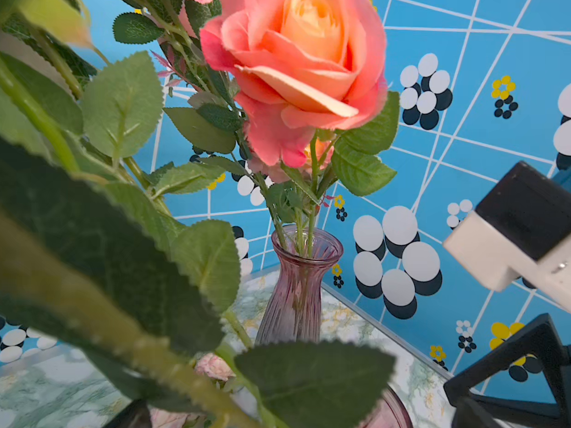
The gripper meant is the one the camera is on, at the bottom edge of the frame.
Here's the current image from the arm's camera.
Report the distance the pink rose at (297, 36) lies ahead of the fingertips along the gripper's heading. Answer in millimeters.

76

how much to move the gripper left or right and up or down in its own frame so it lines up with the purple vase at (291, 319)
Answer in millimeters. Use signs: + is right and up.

(-5, -205)

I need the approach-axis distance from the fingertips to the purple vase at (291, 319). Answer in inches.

11.2

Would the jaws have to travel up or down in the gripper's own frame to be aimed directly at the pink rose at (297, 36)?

up

